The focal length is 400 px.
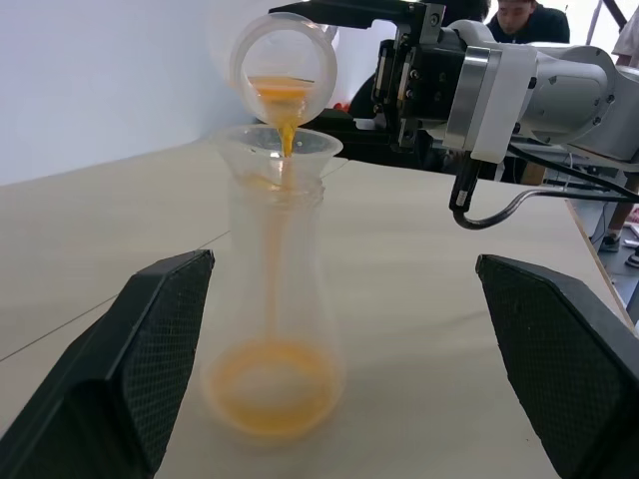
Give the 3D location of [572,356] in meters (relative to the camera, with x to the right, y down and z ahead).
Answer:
(0.042, 0.019, 0.065)

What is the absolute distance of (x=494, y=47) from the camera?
194 mm

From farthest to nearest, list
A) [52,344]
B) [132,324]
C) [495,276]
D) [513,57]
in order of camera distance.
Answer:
[52,344] → [513,57] → [495,276] → [132,324]

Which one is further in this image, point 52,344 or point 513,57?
point 52,344

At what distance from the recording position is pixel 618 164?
0.26m

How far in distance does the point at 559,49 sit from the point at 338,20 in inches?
5.54

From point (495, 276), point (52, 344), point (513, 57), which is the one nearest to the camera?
point (495, 276)

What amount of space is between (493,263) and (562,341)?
0.03 metres

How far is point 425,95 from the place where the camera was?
20.8 cm

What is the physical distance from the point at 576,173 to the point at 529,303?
0.886 feet

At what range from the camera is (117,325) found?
62mm

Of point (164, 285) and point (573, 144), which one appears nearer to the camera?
point (164, 285)

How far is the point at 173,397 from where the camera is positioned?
0.242 ft

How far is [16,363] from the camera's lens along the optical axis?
26.7 centimetres

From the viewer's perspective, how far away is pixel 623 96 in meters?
0.24

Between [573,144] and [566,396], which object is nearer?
[566,396]

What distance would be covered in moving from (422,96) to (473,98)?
2.6 centimetres

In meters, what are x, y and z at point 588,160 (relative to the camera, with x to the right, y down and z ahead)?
(0.197, -0.059, 0.285)

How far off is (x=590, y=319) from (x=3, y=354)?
347 mm

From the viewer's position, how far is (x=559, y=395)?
0.221 ft

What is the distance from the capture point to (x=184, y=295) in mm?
81

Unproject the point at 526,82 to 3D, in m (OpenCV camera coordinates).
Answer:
(0.101, -0.078, 0.190)
